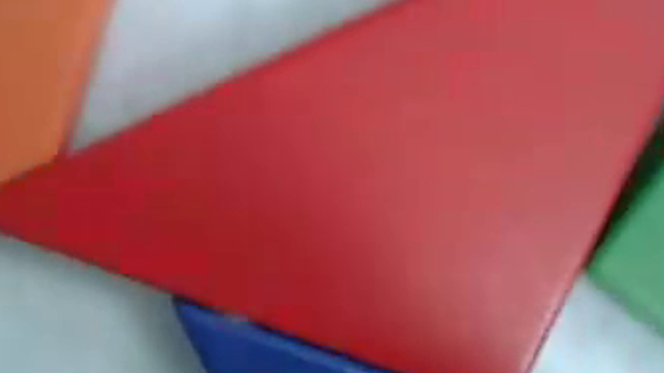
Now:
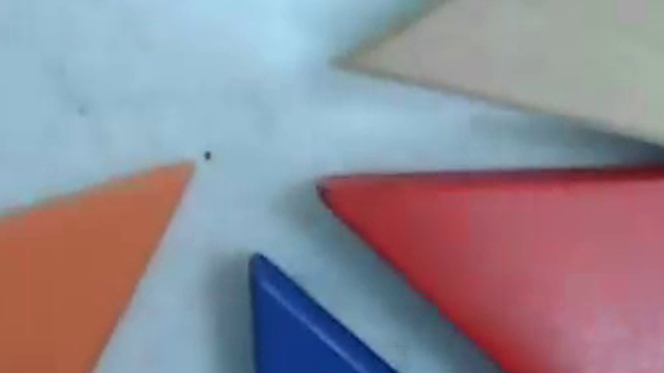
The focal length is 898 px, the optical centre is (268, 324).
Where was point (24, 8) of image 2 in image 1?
out of view
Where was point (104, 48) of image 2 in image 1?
out of view
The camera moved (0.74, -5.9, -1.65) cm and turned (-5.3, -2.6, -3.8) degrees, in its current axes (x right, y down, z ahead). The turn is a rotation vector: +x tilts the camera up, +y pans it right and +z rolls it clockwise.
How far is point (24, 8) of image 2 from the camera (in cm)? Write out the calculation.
Same point in image 1: out of view, so can't triangulate
Depth ≈ 9.2 cm
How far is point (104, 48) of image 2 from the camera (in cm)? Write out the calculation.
Same point in image 1: out of view, so can't triangulate
Depth ≈ 9.3 cm
